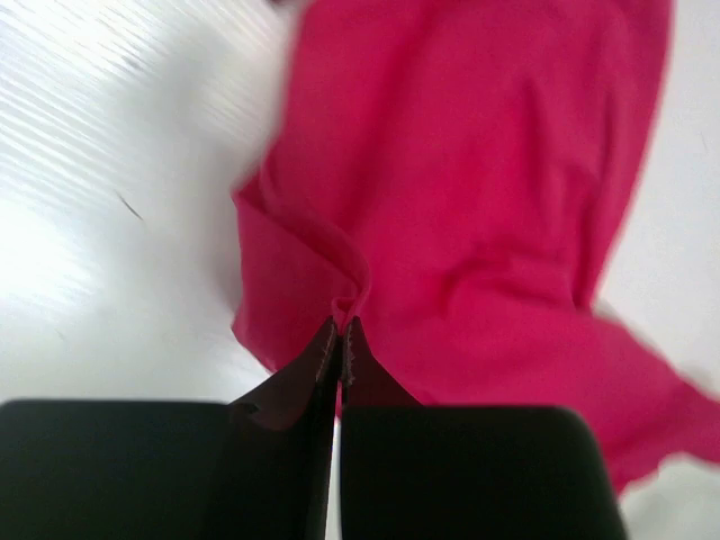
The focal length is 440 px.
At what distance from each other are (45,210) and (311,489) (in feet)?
0.583

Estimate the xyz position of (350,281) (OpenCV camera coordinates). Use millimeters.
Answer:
(-5, 4, 215)

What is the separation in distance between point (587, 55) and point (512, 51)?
59mm

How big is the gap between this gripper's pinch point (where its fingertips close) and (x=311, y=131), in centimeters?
9.7

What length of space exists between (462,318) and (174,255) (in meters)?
0.161

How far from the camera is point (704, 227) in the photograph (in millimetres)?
346

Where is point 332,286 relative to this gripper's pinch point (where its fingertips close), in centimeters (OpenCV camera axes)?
(-0.7, -1.1, 6.1)

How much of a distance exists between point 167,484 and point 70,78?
0.620 feet

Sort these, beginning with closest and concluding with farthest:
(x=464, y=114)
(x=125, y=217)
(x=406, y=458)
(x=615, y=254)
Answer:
(x=406, y=458)
(x=125, y=217)
(x=464, y=114)
(x=615, y=254)

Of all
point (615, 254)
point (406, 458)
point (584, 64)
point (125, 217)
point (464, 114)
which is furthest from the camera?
point (615, 254)

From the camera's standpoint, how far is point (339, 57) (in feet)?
0.629

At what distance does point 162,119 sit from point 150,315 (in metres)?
0.090

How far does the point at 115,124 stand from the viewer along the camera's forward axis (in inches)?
6.95

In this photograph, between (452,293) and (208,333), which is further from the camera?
(452,293)

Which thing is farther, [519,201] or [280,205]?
[519,201]

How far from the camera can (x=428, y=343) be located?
0.260 m

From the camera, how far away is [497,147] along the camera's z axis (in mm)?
235

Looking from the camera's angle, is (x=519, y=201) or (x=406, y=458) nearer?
(x=406, y=458)

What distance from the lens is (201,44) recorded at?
0.178 m

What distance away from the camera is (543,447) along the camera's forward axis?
0.105 ft

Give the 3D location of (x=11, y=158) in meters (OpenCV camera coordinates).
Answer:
(-0.134, -0.045, 0.168)

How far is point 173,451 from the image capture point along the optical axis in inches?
1.25

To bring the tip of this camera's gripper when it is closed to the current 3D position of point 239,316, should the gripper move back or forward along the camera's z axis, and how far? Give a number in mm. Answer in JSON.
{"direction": "forward", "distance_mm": 71}

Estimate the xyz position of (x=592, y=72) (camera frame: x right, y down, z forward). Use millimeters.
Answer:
(128, -111, 242)

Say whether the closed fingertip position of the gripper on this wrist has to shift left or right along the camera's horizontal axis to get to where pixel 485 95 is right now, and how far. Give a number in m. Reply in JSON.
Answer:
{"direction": "right", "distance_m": 0.067}

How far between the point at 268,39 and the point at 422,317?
160 millimetres

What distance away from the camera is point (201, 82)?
0.183m
